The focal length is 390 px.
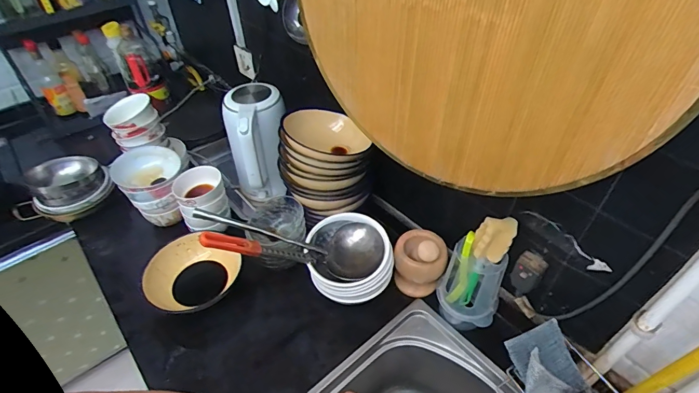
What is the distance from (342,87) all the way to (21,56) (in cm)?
108.7

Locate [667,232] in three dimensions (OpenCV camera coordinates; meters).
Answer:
(0.384, 0.043, 0.475)

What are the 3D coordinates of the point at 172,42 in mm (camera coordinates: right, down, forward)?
(-591, -516, 1314)

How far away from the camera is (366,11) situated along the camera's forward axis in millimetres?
478

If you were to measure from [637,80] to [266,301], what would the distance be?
2.319ft

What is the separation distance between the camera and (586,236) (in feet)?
1.87

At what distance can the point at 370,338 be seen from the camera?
74.8 centimetres

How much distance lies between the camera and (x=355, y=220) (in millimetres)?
812

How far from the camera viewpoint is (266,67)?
98.0cm

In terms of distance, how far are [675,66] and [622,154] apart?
3.68 inches

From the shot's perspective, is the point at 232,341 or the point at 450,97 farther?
the point at 232,341

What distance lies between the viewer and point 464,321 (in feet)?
2.49

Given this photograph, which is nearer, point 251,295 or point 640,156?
point 640,156

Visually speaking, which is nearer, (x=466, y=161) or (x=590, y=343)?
(x=466, y=161)

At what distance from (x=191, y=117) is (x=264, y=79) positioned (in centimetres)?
31.8

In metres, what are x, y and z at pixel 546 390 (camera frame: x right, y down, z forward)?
(0.263, 0.260, 0.526)

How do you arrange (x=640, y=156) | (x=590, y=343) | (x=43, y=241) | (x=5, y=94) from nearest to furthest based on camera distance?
(x=640, y=156), (x=590, y=343), (x=43, y=241), (x=5, y=94)

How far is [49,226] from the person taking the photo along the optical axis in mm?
958

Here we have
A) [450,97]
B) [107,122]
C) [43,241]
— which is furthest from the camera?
[43,241]

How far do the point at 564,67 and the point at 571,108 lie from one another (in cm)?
4.4

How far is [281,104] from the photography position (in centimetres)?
90.3

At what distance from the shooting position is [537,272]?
62.5 cm

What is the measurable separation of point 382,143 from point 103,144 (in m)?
1.01
